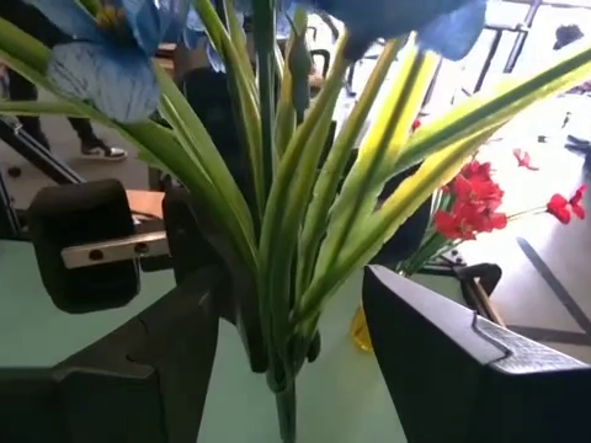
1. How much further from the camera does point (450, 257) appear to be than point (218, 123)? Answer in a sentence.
Point (450, 257) is 503 millimetres farther back.
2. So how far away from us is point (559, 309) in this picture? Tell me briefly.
Approximately 1913 millimetres.
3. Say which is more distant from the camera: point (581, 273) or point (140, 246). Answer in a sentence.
That's point (581, 273).
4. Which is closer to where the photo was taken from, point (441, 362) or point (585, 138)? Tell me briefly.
Going with point (441, 362).
